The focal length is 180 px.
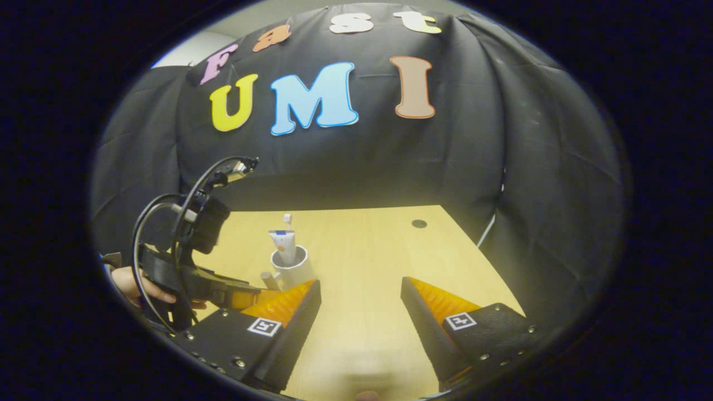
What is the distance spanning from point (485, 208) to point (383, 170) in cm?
45.2

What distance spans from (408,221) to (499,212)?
38.7cm

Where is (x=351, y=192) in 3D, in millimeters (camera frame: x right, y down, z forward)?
(-23, -53, 663)

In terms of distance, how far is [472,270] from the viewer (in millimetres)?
318

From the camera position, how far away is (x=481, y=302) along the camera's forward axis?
0.230m

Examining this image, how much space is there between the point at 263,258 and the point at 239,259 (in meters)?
0.075

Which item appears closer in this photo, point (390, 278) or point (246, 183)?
point (390, 278)

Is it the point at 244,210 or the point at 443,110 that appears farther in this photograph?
the point at 244,210

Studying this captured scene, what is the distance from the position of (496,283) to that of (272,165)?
2.698 ft

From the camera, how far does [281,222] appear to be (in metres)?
0.606

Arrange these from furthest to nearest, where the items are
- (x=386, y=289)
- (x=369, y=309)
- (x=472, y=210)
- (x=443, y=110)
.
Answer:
1. (x=472, y=210)
2. (x=443, y=110)
3. (x=386, y=289)
4. (x=369, y=309)

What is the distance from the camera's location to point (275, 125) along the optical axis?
0.563 meters

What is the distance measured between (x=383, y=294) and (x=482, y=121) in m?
0.692

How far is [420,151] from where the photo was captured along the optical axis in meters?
0.575

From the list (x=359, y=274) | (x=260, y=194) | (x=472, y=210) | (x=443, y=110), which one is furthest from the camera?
(x=260, y=194)

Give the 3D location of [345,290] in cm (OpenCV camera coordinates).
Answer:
(-2.4, 18.8, 31.1)

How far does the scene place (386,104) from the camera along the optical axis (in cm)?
50.6

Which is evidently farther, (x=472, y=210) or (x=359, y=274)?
(x=472, y=210)

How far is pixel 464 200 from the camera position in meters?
0.604

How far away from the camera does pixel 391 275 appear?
346 millimetres

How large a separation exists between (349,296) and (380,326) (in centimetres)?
9.2

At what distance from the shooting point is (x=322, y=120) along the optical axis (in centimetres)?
54.3

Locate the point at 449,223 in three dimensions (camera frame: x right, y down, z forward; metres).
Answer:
(0.307, 0.067, 0.538)
